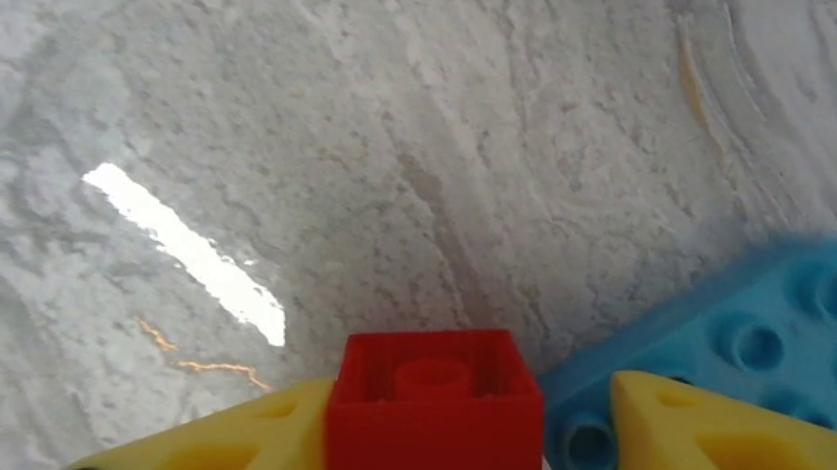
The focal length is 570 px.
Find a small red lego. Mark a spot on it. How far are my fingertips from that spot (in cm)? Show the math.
Where the fingertips would meet: pixel (475, 404), depth ≈ 9.3 cm
Small red lego: pixel (433, 422), depth ≈ 7.7 cm
Forward = object depth - fingertip depth = 7.7 - 9.3 = -1.6 cm
Right of the fingertips ≈ -0.6 cm
Down from the fingertips ≈ -0.4 cm
Straight-line distance = sqrt(forward^2 + right^2 + down^2) = sqrt((-1.6)^2 + (-0.6)^2 + (-0.4)^2) = 1.8 cm
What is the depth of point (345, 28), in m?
0.108
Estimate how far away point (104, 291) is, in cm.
11.0
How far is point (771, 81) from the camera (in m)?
0.114
